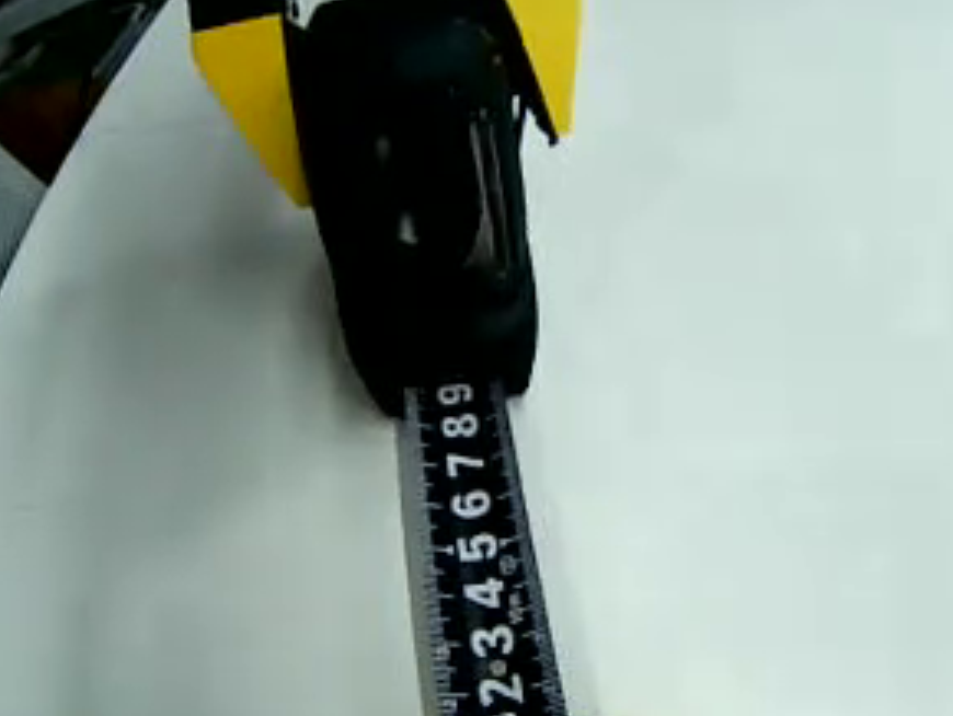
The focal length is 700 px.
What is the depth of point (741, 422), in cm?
16.5
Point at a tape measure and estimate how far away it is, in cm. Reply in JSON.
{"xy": [504, 714], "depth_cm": 11.9}
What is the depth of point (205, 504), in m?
0.163
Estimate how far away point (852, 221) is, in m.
0.206
